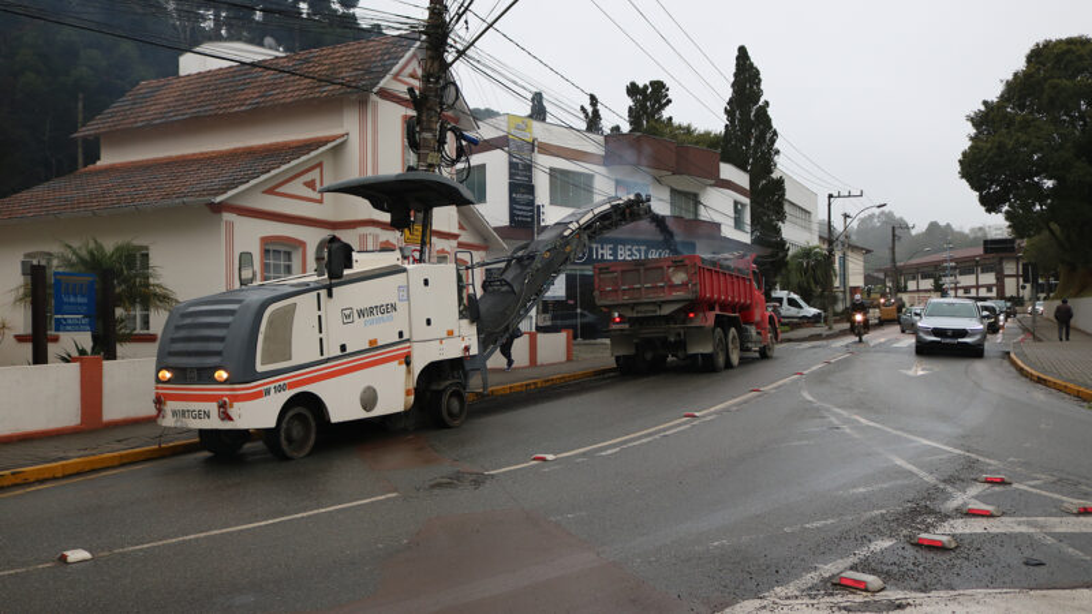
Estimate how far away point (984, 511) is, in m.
5.98
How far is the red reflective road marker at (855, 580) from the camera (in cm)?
448.4
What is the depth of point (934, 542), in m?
5.21
